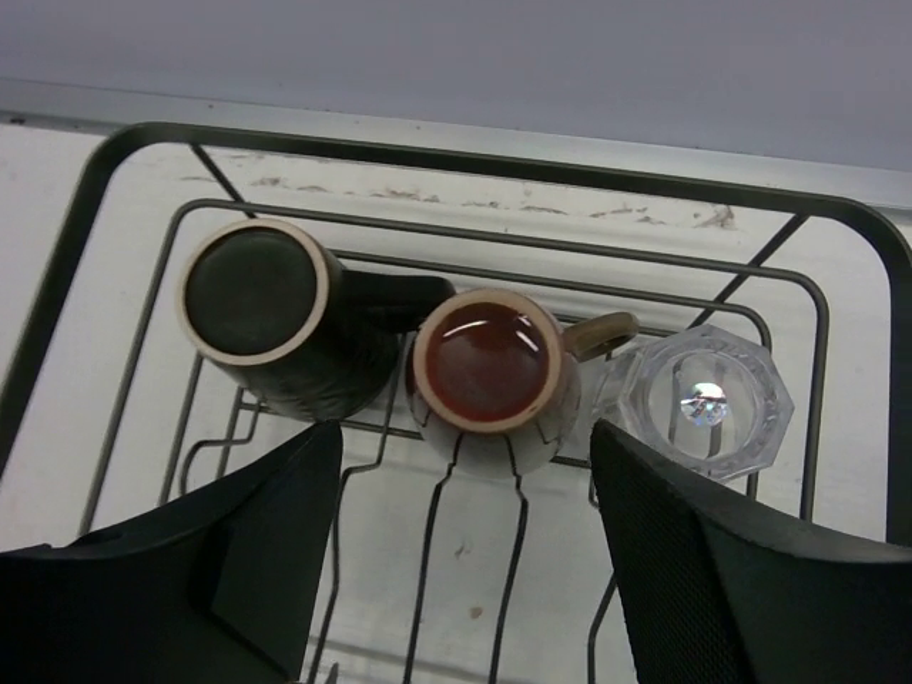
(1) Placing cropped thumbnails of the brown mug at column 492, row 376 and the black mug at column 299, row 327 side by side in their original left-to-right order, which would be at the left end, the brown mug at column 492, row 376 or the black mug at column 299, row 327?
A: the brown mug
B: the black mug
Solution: B
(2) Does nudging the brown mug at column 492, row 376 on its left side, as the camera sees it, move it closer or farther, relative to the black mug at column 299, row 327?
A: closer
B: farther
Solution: B
